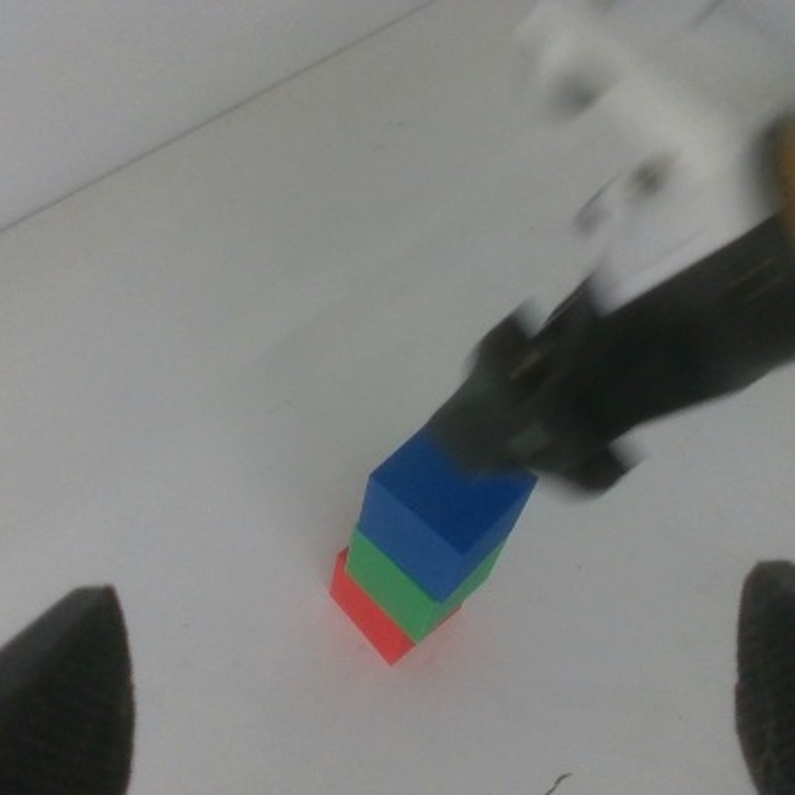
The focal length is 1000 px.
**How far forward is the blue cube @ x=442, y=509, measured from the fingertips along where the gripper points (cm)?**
around 25.0 centimeters

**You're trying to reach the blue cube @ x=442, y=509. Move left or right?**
right

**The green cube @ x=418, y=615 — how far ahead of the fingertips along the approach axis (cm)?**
around 28.1 centimeters

